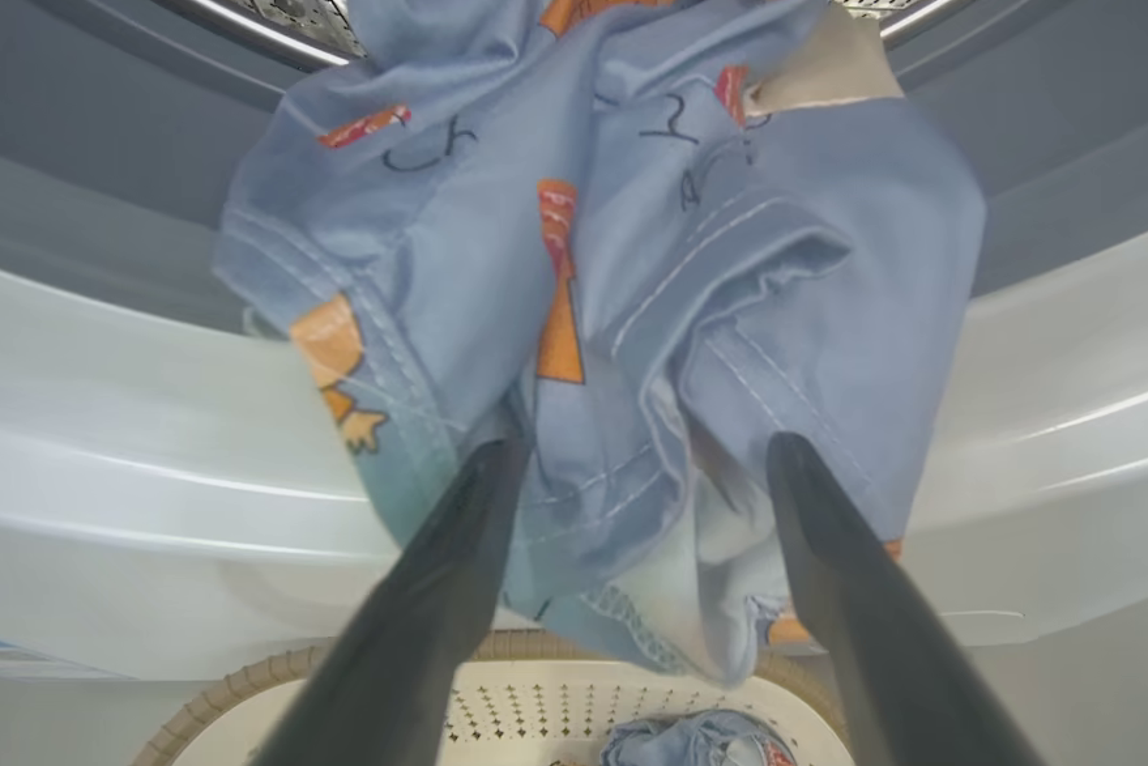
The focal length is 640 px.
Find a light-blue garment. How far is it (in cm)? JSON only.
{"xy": [751, 284], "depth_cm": 9.8}
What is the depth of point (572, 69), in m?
0.116
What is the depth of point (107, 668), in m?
0.302
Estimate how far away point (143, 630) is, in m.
0.243
